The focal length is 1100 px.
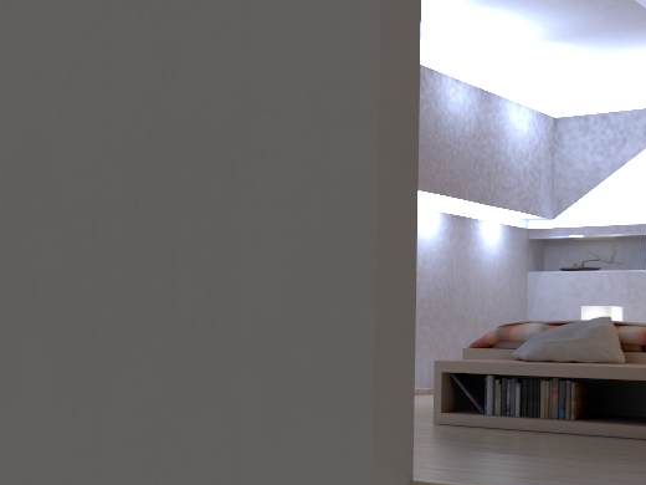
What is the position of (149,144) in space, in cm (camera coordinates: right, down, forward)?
(-57, -32, 370)

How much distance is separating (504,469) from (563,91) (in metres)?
5.80

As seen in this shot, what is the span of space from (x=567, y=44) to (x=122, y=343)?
183 inches

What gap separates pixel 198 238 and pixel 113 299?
0.43 meters

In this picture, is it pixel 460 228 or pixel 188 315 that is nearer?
pixel 188 315

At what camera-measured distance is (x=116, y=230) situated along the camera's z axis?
377 centimetres

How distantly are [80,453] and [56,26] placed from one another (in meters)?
1.51

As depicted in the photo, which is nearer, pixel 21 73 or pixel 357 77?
pixel 357 77

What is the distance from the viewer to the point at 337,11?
10.7 feet

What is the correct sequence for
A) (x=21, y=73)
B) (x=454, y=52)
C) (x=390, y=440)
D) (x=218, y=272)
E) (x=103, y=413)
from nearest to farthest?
(x=390, y=440) < (x=218, y=272) < (x=103, y=413) < (x=21, y=73) < (x=454, y=52)

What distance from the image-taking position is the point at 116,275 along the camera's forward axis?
3754 mm

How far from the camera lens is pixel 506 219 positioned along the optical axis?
344 inches

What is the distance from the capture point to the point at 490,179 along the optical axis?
8075mm

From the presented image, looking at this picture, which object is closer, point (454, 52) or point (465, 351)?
point (465, 351)

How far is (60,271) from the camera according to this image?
12.9 ft

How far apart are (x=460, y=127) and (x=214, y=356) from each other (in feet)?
15.2

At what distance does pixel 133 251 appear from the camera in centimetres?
371

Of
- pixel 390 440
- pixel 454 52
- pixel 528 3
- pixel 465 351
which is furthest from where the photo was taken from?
pixel 454 52

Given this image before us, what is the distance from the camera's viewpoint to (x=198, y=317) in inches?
138

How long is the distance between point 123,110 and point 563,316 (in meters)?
5.74

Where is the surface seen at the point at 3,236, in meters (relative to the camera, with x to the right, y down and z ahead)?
(-1.18, -0.02, 4.13)

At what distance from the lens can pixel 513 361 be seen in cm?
537

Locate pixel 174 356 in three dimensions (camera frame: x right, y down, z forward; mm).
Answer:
(-479, 368, 3562)
